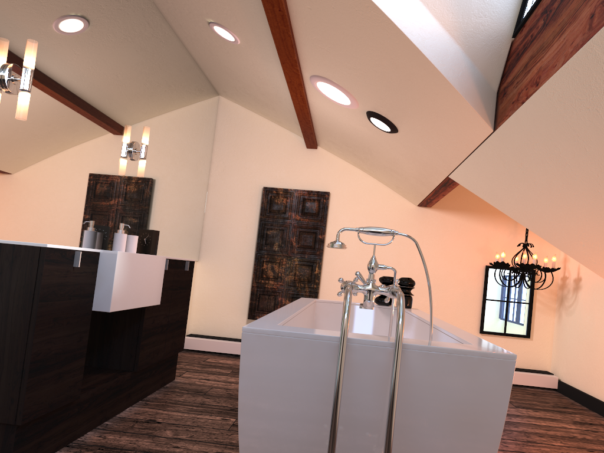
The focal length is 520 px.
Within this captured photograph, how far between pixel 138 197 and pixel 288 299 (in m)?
1.92

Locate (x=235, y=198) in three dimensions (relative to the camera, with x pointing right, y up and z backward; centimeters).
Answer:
(-66, 48, -513)

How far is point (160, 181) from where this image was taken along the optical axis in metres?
3.88

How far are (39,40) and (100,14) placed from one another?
2.02ft

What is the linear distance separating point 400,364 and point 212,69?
3.60m

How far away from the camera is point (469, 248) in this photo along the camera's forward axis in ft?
16.1

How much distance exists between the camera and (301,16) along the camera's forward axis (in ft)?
8.30

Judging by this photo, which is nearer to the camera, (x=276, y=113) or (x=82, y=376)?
(x=82, y=376)

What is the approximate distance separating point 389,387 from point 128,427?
158 centimetres

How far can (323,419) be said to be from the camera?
1598 millimetres

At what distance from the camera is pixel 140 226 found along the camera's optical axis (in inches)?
142

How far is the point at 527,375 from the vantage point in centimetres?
457

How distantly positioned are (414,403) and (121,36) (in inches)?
106

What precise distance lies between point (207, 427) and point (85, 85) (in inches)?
74.1

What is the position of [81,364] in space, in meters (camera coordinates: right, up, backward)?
(-0.94, -0.50, -2.24)

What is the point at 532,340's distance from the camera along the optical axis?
482 centimetres

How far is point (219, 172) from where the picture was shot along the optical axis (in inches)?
203

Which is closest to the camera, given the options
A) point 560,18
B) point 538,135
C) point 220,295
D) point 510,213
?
point 560,18

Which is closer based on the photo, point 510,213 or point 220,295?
point 510,213

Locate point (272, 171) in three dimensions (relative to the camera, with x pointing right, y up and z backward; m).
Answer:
(-0.29, 0.74, -5.12)

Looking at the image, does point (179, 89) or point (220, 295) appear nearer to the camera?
point (179, 89)

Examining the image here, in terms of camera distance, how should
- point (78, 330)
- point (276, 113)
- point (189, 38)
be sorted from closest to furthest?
point (78, 330) → point (189, 38) → point (276, 113)

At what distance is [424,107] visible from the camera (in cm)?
266
